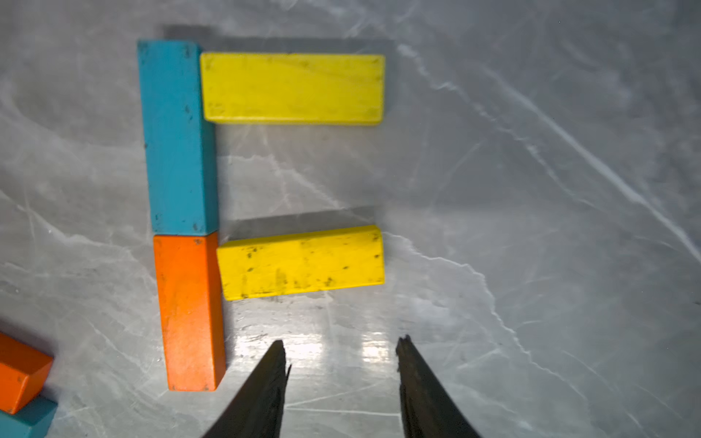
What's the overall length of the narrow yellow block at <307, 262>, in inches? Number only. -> 3.6
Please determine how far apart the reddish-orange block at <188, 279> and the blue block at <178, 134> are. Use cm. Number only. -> 7.3
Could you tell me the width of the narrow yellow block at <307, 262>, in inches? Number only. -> 1.2
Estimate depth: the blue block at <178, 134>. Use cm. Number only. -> 12.5
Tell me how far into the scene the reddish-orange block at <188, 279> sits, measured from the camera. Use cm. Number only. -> 13.8
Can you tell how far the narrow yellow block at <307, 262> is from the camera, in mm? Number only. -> 137
